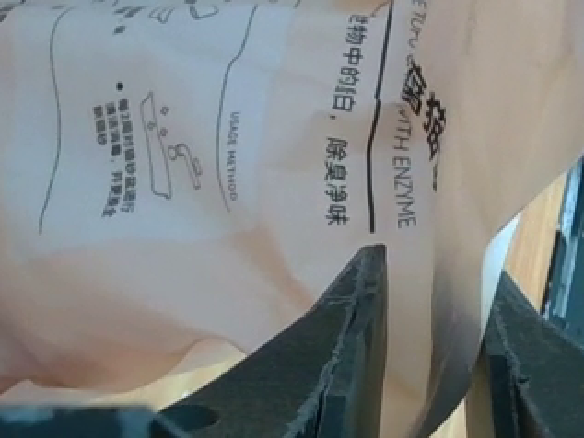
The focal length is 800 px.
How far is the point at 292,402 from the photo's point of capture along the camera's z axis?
8.0 centimetres

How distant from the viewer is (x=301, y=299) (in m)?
0.174

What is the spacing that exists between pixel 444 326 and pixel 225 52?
3.93 inches

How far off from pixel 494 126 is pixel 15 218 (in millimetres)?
129

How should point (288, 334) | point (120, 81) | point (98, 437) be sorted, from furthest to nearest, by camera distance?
point (120, 81) > point (288, 334) > point (98, 437)

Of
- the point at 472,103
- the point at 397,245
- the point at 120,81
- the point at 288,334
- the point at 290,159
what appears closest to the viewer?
the point at 288,334

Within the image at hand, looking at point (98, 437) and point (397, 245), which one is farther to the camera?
point (397, 245)

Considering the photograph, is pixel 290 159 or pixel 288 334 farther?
pixel 290 159

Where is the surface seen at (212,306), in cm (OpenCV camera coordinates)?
(-1.7, 1.9, 18.5)

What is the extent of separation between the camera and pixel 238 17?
0.672 feet

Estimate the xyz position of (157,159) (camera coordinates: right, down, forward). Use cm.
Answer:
(-3.1, -1.4, 19.6)

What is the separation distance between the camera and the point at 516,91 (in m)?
0.118

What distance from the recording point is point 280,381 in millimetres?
86

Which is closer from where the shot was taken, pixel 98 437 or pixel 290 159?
pixel 98 437

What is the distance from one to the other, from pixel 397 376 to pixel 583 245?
428mm

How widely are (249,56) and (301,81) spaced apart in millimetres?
17

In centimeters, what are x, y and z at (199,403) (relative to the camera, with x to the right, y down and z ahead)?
(-0.9, 1.8, 8.1)

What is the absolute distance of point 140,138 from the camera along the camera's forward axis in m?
0.198

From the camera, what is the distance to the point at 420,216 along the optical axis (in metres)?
0.157

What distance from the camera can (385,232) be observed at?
16.1 centimetres

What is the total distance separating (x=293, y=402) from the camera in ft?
0.262

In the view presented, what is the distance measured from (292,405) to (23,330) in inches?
6.07

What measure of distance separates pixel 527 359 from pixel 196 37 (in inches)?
5.42
